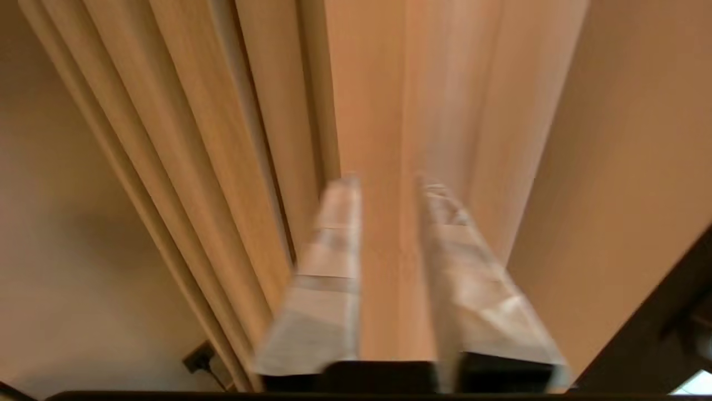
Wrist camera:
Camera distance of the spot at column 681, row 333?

429 millimetres

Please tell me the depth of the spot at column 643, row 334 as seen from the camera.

459 millimetres

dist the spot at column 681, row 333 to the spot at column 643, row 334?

39 millimetres

